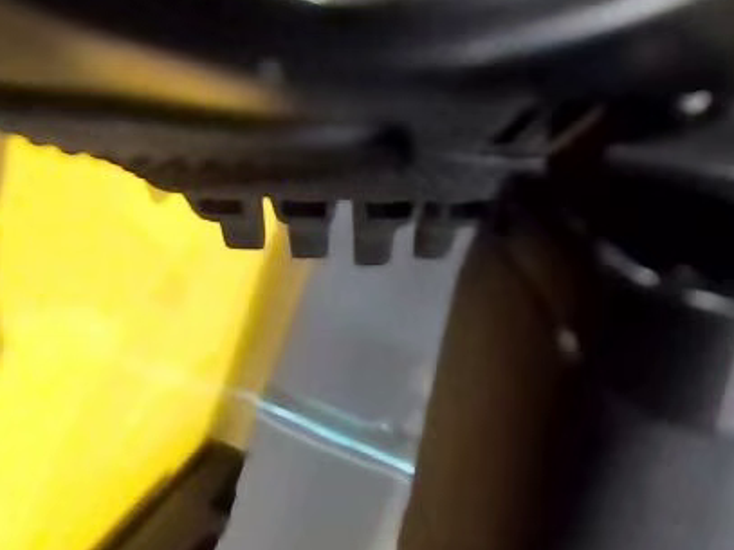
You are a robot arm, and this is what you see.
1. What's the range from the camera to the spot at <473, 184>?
7.4 centimeters
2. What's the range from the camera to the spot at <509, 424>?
6.1 centimeters
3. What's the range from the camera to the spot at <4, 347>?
13.7 centimeters
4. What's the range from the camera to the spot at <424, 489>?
7.8 centimeters
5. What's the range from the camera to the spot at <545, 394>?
5.6 centimeters
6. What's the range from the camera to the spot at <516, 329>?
6.0 centimeters
